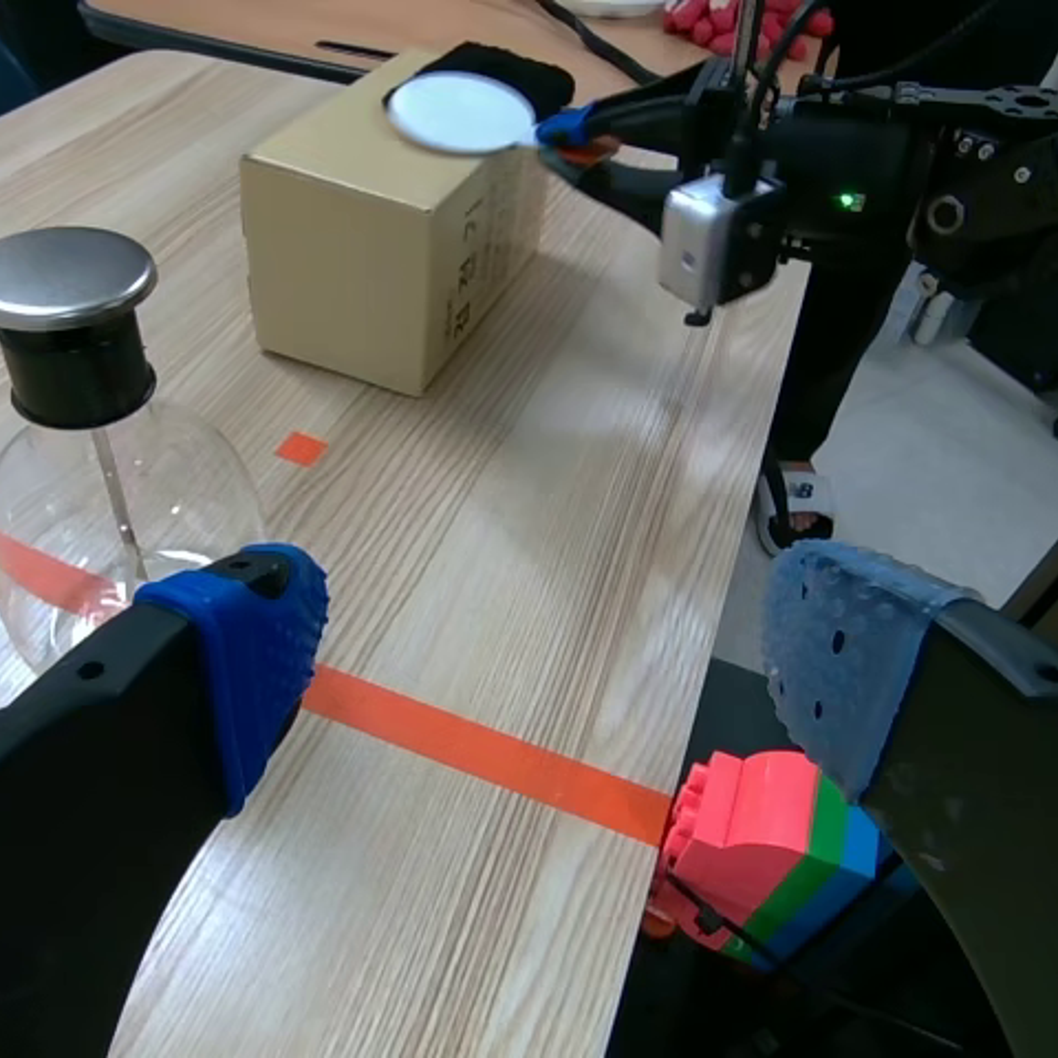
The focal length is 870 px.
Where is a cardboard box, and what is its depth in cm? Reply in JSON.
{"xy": [384, 241], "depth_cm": 38.5}
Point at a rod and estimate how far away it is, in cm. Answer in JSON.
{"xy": [100, 435], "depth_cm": 24.8}
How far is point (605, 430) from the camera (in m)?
0.435
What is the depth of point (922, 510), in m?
1.492
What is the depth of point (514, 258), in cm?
50.8
